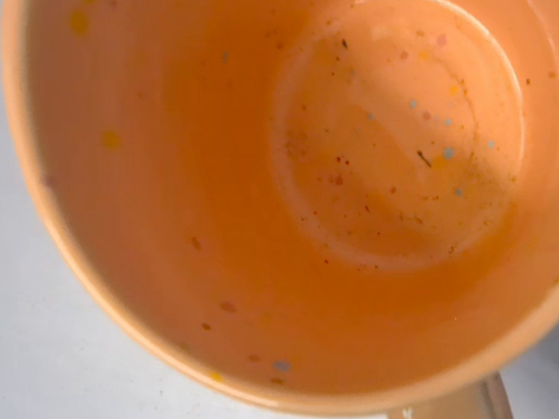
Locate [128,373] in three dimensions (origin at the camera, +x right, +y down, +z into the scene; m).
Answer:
(-0.048, 0.052, 0.196)

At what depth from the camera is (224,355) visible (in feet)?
0.284

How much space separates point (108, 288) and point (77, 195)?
1.5cm

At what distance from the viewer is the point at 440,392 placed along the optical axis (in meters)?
0.070

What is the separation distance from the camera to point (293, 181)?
0.138 metres

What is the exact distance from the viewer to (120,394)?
0.197 metres

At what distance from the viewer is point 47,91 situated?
93 mm

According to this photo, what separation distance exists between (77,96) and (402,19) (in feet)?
0.225

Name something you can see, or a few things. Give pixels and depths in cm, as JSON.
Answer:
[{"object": "orange cup", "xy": [334, 96], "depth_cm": 13.4}]

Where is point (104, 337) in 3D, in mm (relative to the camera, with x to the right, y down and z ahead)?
(-56, 41, 198)

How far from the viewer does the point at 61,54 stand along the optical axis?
0.095 m

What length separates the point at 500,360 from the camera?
6.8 cm

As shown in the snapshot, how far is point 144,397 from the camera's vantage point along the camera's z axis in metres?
0.194

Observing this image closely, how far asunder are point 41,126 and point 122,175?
0.015 meters
